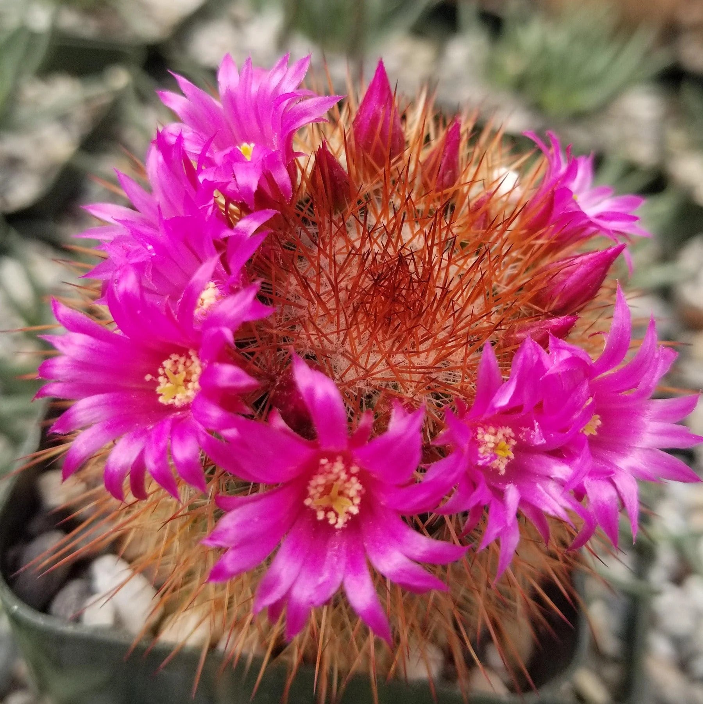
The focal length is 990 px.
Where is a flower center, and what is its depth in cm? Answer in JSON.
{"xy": [335, 492], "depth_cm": 11.3}
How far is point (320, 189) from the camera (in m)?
0.136
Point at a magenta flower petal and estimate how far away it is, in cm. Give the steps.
Pixel: (363, 589)
Opposite edges: (347, 537), (388, 643)
Size in the image = √((388 - 347)² + (643 - 537)²) = 114 px
True size ≈ 1.2 cm
Depth = focal length × true size / size in the image = 990 × 1.2 / 114 = 10.4 cm
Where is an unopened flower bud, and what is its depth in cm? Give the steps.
Pixel: (378, 121)
Opposite edges: (378, 61), (380, 165)
Size in the image = √((380 - 378)² + (165 - 61)²) = 104 px
True size ≈ 1.5 cm
Depth = focal length × true size / size in the image = 990 × 1.5 / 104 = 14.3 cm
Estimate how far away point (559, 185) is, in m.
0.142
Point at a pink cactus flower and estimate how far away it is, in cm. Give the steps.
Pixel: (324, 509)
Opposite edges: (293, 361), (388, 640)
Size in the image = √((388 - 293)² + (640 - 361)²) = 295 px
True size ≈ 3.3 cm
Depth = focal length × true size / size in the image = 990 × 3.3 / 295 = 11.1 cm
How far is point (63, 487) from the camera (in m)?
0.171
